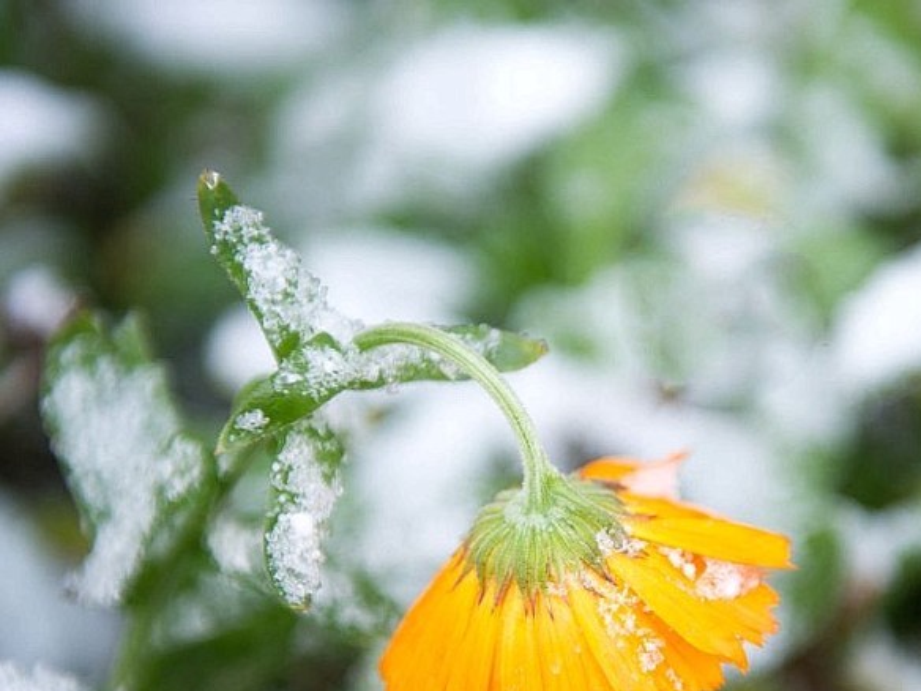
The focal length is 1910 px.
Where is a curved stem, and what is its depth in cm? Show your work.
Location: (486, 382)
Edge pixels: (404, 322), (554, 470)
Size in pixels = sqrt((554 - 404)**2 + (470 - 322)**2) = 211 px
True size ~ 2.4 cm
Distance = focal length * true size / size in pixels = 1910 * 2.4 / 211 = 21.7 cm
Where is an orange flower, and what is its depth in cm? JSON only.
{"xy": [582, 620], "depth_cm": 21.6}
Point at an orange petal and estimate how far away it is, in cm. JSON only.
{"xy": [521, 683], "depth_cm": 21.5}
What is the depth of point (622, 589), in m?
0.218
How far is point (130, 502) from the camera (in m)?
0.248
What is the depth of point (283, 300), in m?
0.224
